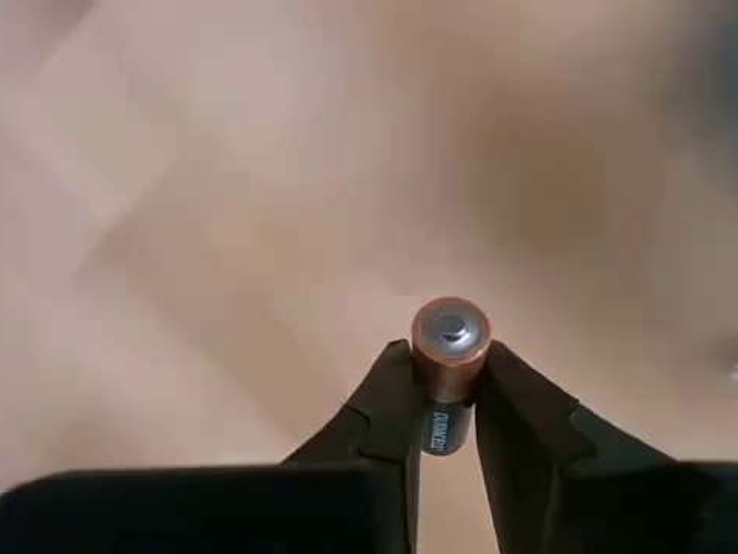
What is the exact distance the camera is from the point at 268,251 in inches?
6.93

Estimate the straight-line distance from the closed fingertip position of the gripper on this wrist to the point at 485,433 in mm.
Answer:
21

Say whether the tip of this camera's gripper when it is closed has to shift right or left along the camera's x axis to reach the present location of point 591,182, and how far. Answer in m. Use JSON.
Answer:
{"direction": "right", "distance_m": 0.058}

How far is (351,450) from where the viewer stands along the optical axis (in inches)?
2.42

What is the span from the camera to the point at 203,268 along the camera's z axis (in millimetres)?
178

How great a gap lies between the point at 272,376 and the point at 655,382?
0.149m

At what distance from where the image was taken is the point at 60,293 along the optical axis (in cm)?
18.1

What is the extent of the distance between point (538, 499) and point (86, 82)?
0.172m

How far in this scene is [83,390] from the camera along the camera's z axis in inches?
7.54

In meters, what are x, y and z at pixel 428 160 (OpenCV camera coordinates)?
(0.020, -0.039, 0.167)

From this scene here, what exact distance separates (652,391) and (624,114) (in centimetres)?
10.8

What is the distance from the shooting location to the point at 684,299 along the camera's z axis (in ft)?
0.589

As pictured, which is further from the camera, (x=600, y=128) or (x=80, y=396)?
(x=80, y=396)

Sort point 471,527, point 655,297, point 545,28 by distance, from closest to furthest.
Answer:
point 545,28 < point 655,297 < point 471,527

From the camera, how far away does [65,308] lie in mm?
183

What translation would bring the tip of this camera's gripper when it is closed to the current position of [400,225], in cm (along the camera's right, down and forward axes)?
(-0.8, -3.7, 6.5)

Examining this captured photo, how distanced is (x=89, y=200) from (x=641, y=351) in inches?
8.09

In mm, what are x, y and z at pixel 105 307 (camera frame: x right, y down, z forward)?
(-92, 11, 182)

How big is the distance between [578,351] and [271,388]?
118 mm

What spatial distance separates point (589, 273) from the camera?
6.97 inches

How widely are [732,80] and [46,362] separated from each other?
25.8 cm

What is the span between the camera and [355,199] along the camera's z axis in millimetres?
171

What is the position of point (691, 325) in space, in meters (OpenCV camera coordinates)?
(0.124, 0.019, 0.182)

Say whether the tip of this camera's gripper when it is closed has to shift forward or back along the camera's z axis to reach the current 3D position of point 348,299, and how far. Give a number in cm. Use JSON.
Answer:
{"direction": "forward", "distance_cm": 7.3}

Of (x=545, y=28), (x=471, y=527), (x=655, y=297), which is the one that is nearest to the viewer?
(x=545, y=28)

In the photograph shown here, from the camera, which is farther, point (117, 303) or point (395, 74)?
point (117, 303)

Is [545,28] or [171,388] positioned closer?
[545,28]
